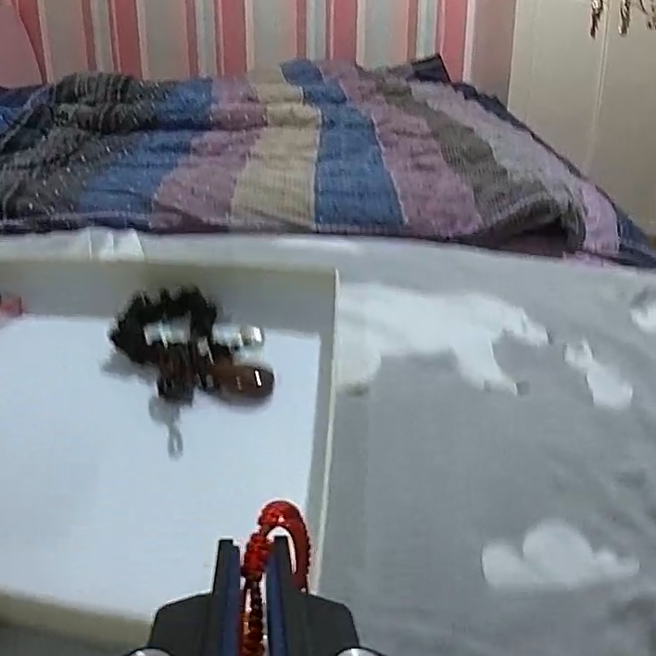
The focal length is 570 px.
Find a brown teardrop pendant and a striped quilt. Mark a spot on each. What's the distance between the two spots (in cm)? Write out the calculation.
Brown teardrop pendant: pixel (249, 384), depth ≈ 30.5 cm
Striped quilt: pixel (342, 149), depth ≈ 130.8 cm
Difference across the image ≈ 66.3 cm
Depth difference = 130.8 - 30.5 = 100.3 cm
Straight-line distance = sqrt(difference across the image^2 + depth difference^2) = sqrt(66.3^2 + 100.3^2) = 120.2 cm
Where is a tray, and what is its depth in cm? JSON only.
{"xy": [44, 497], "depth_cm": 26.2}
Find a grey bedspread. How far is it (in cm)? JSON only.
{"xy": [589, 497], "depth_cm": 25.2}
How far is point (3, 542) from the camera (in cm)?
24.3
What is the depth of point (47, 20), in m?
2.34
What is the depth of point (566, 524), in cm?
24.2
